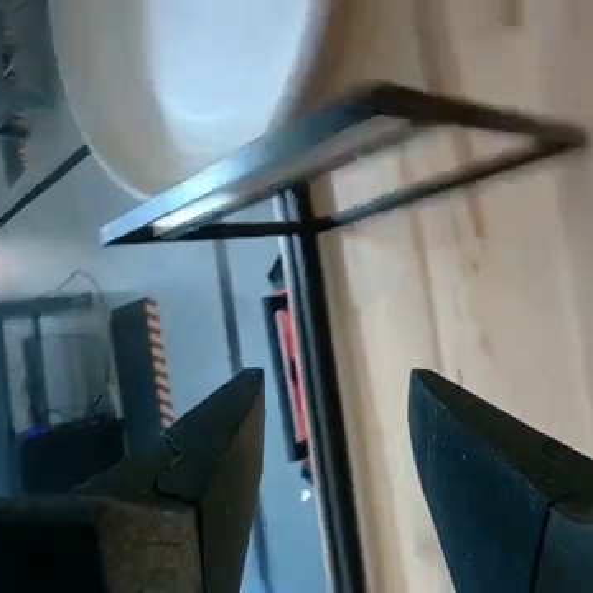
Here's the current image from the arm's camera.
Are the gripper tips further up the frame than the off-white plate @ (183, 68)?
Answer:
No.
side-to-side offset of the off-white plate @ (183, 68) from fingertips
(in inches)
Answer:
Around 2.8 in to the left.
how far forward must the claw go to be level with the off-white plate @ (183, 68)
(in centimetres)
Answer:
Around 21.5 cm to go.
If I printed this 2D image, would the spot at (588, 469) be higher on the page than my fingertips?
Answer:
No.
